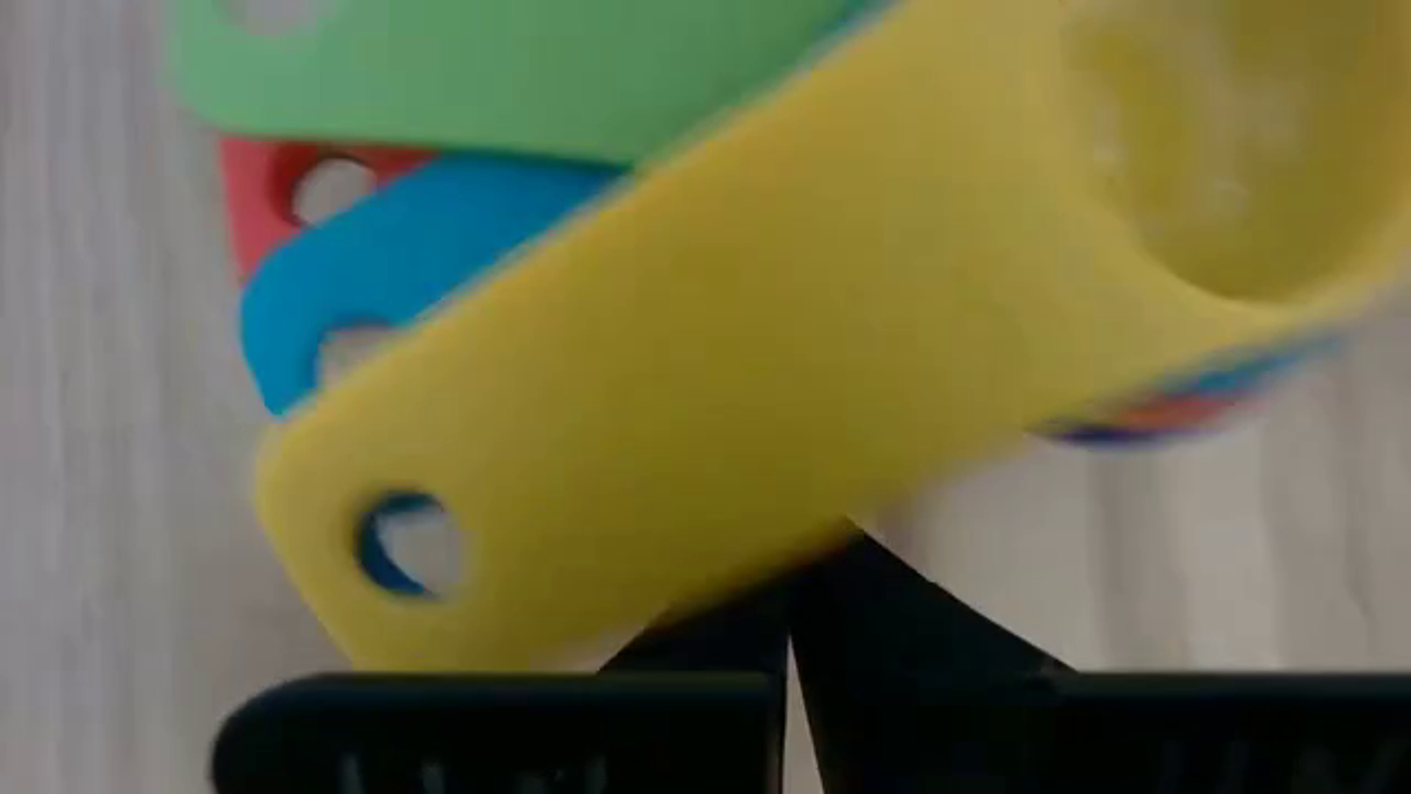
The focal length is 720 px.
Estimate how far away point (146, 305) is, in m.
0.11
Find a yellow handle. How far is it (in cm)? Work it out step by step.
Pixel: (865, 287)
Opposite edges: (737, 118), (903, 489)
Apparent size = √((903 - 737)² + (489 - 118)²) = 406 px
Real size ≈ 3.8 cm
Depth = focal length × real size / apparent size = 720 × 3.8 / 406 = 6.7 cm
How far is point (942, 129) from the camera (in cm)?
6.3
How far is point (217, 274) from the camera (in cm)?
11.2
